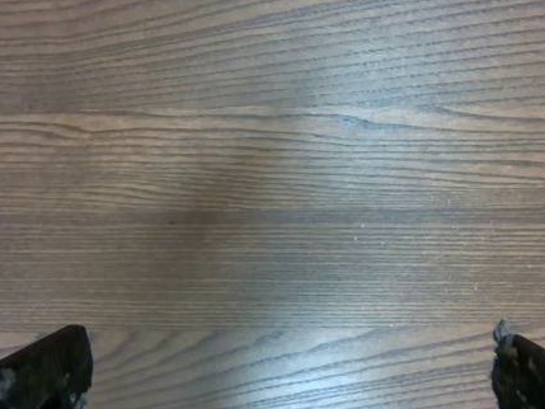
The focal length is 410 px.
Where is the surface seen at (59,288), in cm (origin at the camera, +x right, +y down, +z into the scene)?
(-15.9, 6.3, 31.9)

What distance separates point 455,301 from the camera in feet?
0.989

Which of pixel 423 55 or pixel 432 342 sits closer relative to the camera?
pixel 423 55

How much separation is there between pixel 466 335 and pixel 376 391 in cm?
8.2

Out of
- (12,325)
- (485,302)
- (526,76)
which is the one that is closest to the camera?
(526,76)

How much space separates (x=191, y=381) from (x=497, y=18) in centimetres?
34.6

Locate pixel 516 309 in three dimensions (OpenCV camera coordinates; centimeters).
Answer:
(18.5, 7.9, 29.9)

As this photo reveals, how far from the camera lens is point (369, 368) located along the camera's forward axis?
31.3 centimetres

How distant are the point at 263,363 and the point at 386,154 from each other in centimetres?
18.3

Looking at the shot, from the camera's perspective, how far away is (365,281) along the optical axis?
0.303 meters

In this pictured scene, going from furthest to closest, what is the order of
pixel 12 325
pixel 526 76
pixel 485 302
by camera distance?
pixel 12 325
pixel 485 302
pixel 526 76

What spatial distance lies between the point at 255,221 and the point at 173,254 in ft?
0.217

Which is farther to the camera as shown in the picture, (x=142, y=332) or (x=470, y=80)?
(x=142, y=332)

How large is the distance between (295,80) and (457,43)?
0.378 feet

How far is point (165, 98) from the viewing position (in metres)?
0.294

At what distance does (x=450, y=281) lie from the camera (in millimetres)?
299

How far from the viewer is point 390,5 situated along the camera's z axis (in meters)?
0.276

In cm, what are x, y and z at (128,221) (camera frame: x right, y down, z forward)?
(-10.4, 1.3, 30.8)

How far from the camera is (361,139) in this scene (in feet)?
0.951

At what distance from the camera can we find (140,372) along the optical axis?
324 millimetres

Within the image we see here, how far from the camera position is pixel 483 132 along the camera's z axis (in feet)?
0.930

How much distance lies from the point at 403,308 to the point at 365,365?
5.4 centimetres
